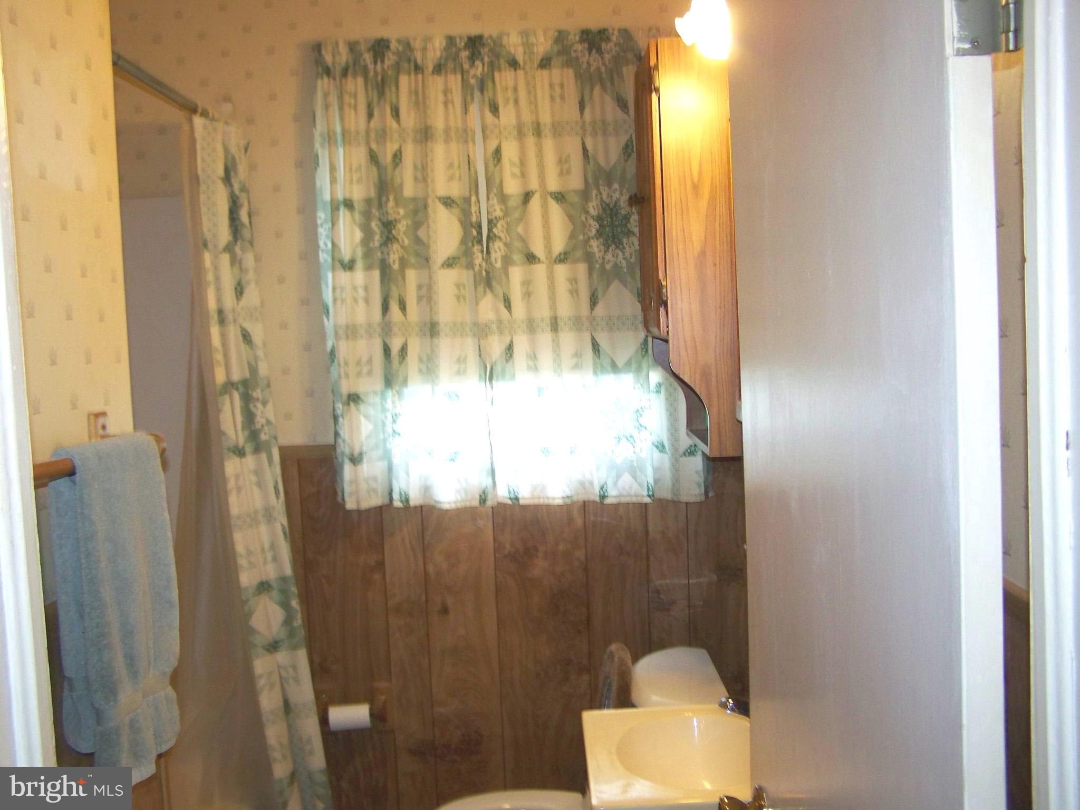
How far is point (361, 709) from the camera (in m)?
2.950
